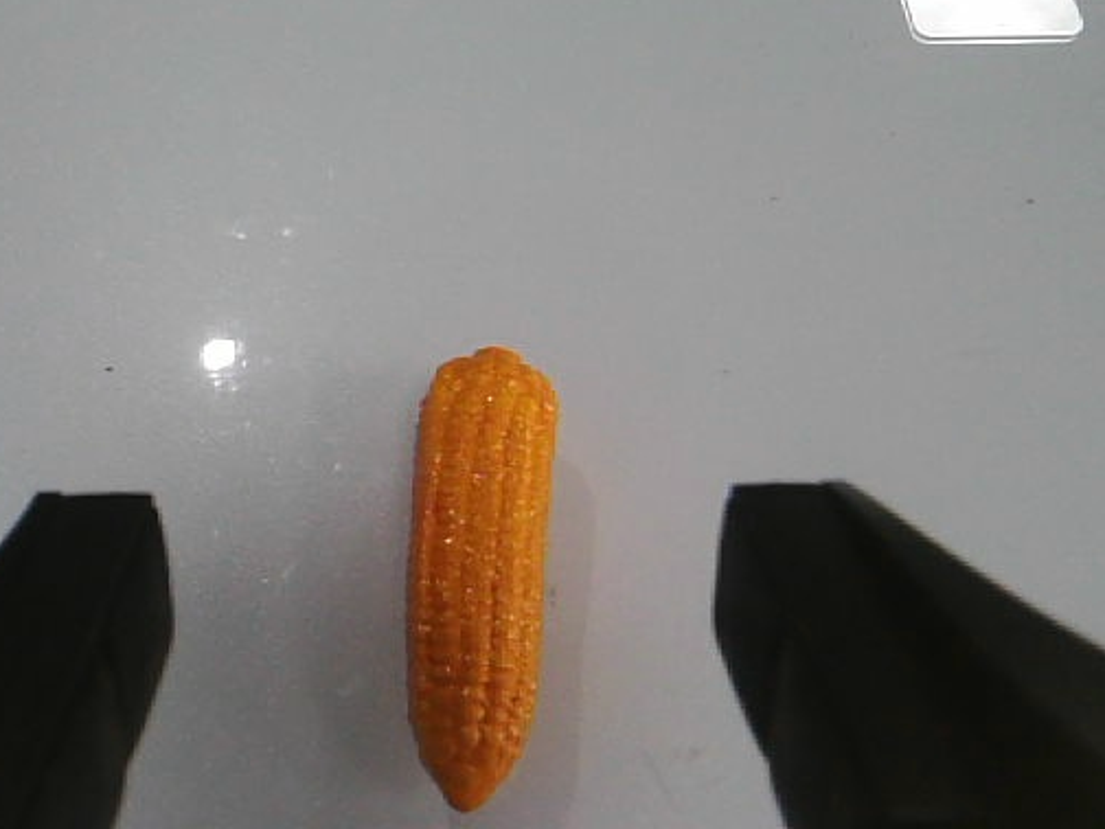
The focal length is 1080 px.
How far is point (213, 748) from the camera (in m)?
0.335
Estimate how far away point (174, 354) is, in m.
0.414
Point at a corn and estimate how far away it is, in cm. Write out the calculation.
Location: (485, 439)
Edge pixels: (410, 573), (543, 583)
Span in the image = sqrt((543 - 410)^2 + (583 - 573)^2) = 133 px
Real span ≈ 4.1 cm
Depth = focal length * real span / span in the image = 1080 * 4.1 / 133 = 33.3 cm
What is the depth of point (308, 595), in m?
0.360
